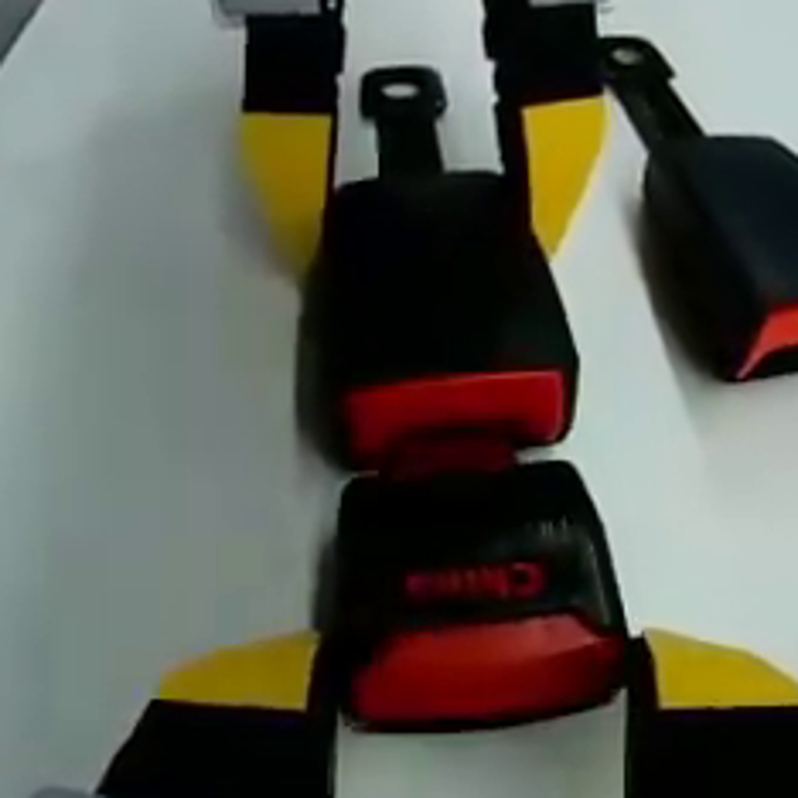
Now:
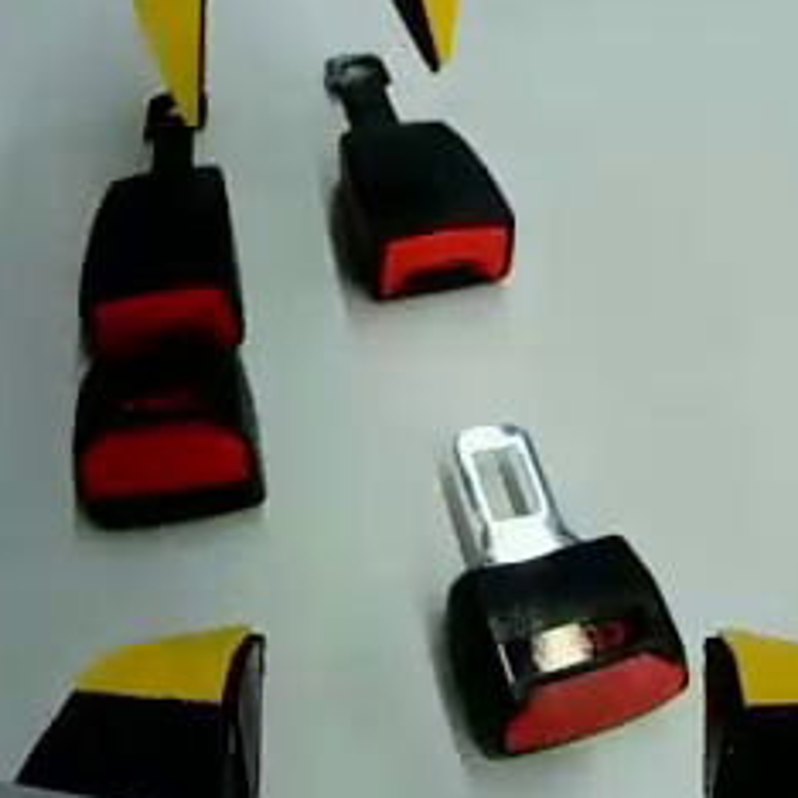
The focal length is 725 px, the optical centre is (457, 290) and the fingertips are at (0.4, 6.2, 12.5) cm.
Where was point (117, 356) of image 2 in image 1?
[394, 466]
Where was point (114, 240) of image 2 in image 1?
[361, 285]
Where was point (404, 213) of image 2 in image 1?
[776, 272]
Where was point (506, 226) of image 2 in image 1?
out of view
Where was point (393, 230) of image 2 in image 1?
[768, 296]
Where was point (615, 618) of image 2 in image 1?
out of view
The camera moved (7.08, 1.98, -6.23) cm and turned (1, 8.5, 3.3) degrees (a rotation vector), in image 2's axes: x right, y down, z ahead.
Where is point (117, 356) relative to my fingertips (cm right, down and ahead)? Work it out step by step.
In image 1: (394, 466)
Lens distortion: too large to triangulate
Depth ≈ 19.9 cm
Right of the camera ≈ -10.1 cm
Down from the camera ≈ 2.0 cm
Offset = (right, down, depth) - fingertips = (-10.1, 2.0, 19.9) - (0.4, 6.2, 12.5) = (-10.5, -4.2, 7.4) cm
Between the fingers? no
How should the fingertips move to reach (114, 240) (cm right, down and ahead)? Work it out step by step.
In image 1: (361, 285)
Lens distortion: too large to triangulate
Depth ≈ 21.9 cm
Right of the camera ≈ -11.3 cm
Down from the camera ≈ -1.6 cm
Offset = (right, down, depth) - fingertips = (-11.3, -1.6, 21.9) - (0.4, 6.2, 12.5) = (-11.7, -7.8, 9.4) cm
Between the fingers? no
